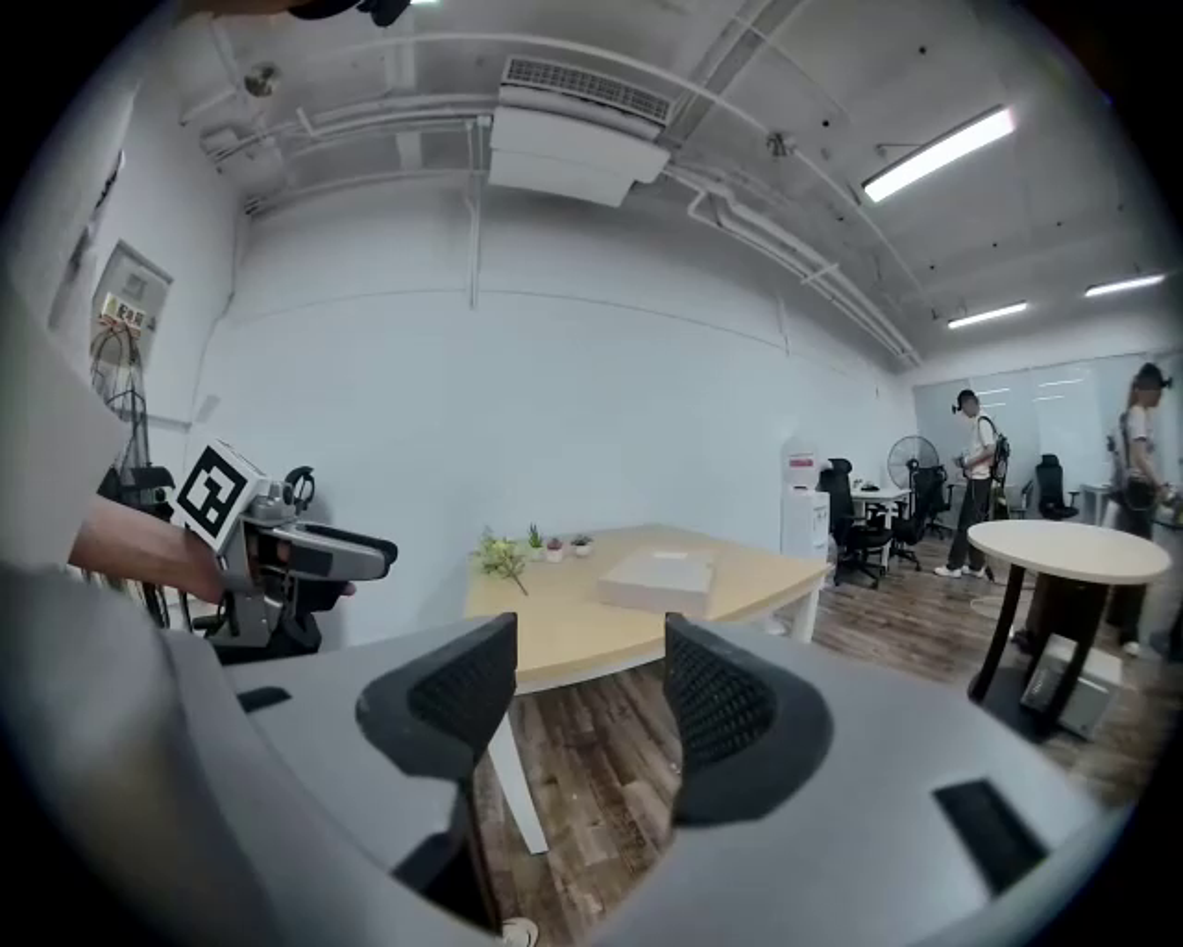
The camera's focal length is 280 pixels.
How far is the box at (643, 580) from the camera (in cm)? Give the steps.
Actual size ≈ 23.6 cm
Edge pixels: (600, 578), (710, 585)
Size in the image = √((710 − 600)² + (585 − 578)²) = 110 px
Depth = focal length × actual size / size in the image = 280 × 23.6 / 110 = 60.1 cm
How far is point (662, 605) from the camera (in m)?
0.527
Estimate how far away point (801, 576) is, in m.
0.621
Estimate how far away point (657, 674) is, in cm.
125.2
